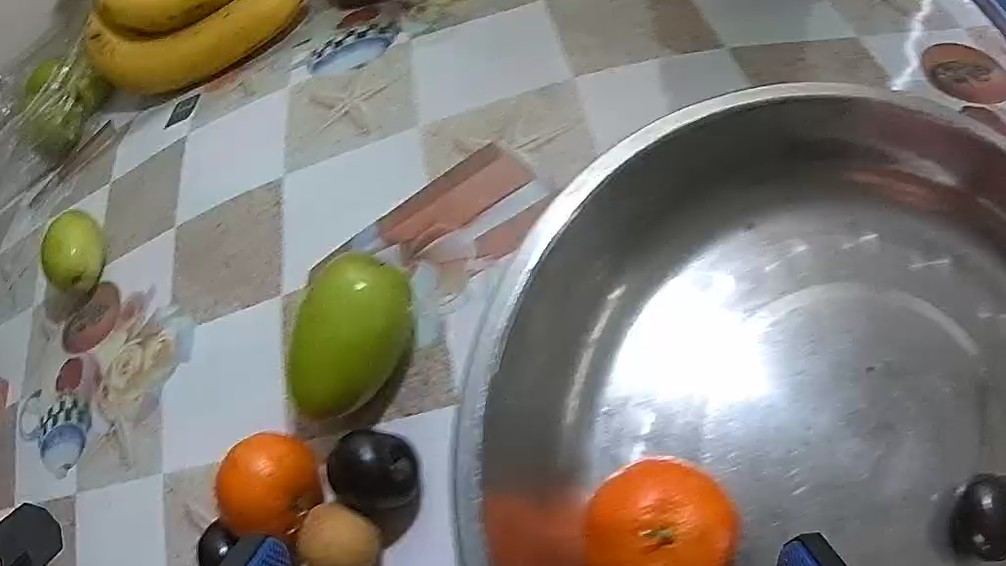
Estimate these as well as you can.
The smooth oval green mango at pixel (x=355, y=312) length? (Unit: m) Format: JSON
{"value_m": 0.053}
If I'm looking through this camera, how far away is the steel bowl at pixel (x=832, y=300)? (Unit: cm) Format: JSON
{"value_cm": 17.7}
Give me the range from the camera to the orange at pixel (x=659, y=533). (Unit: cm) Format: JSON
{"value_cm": 13.6}
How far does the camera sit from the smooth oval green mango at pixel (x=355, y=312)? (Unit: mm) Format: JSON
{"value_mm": 176}
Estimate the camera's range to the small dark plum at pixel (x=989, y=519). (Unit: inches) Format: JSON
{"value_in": 5.0}
